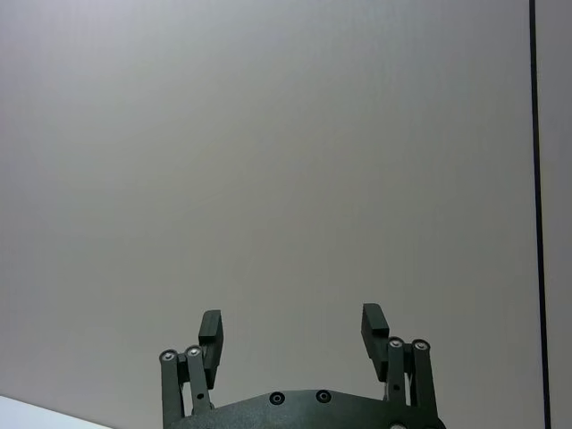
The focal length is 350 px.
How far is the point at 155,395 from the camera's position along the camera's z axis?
458 millimetres

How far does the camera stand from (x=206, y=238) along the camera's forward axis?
17.11 inches

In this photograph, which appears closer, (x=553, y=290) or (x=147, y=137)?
(x=553, y=290)

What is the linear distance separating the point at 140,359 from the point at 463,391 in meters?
0.389

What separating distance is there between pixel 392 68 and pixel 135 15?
318 mm

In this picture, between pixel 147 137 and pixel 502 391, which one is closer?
pixel 502 391

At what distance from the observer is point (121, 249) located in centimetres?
45.4

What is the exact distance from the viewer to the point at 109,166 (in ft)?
1.472

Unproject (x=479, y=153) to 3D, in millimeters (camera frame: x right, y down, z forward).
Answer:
(196, -63, 357)

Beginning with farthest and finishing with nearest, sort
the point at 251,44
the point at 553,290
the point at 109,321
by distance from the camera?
the point at 109,321
the point at 251,44
the point at 553,290

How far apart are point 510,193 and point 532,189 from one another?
1.8cm

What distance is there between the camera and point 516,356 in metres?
0.334

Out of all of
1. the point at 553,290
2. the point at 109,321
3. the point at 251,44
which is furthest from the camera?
the point at 109,321

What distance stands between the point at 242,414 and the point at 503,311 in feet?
1.064

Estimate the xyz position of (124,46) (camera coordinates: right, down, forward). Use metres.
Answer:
(-0.204, -0.211, 0.435)

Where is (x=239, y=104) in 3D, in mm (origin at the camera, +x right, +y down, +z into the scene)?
(-57, -130, 412)

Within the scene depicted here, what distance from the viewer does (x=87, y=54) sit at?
45.0 cm

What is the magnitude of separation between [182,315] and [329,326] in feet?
0.615

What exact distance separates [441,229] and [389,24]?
0.225 meters

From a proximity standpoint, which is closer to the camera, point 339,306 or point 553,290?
point 553,290

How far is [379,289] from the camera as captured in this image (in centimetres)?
38.8

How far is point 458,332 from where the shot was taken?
1.164 ft

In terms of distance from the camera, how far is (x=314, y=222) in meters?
0.410
